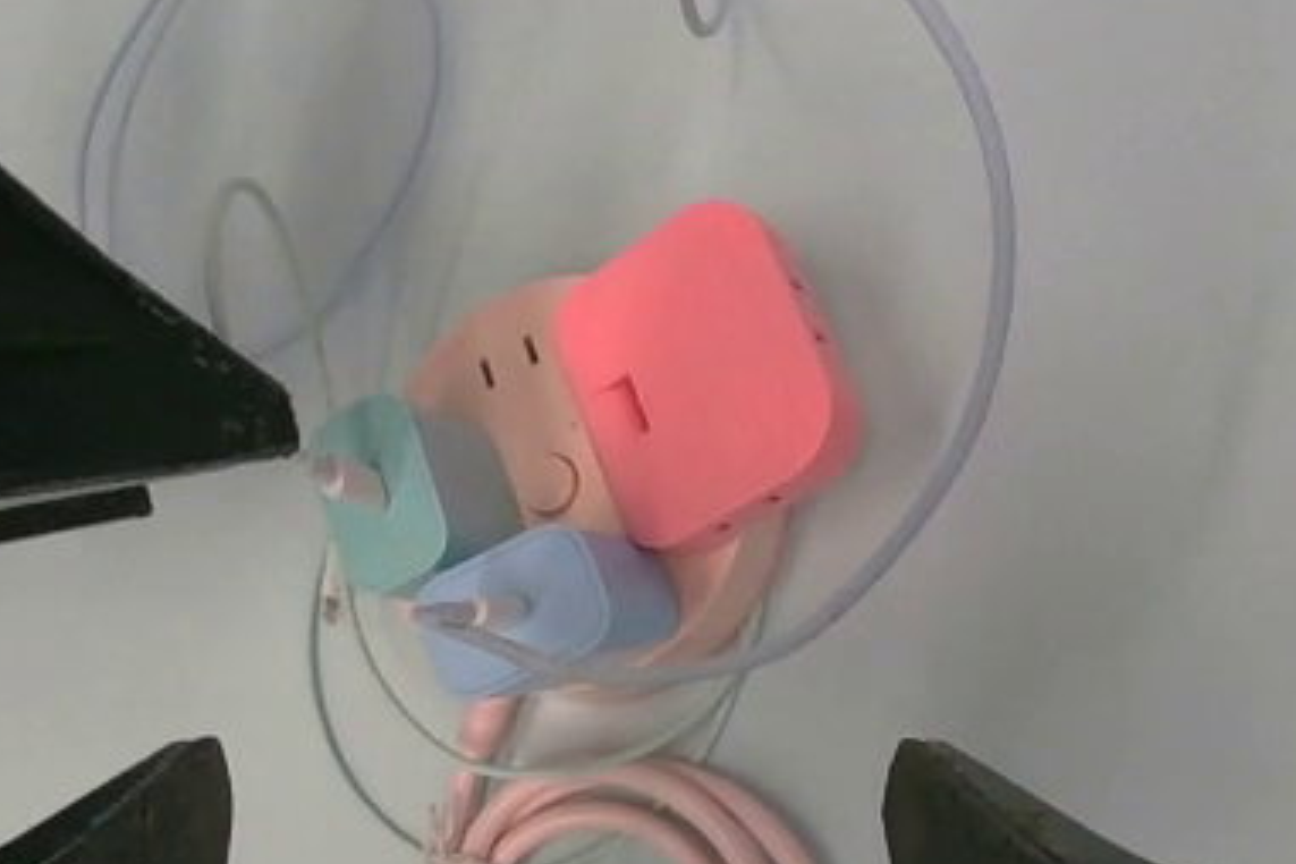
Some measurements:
### need width of the teal plug at (420, 498)
[metres] Use a full sentence.
The estimated width of the teal plug at (420, 498) is 0.041 metres.

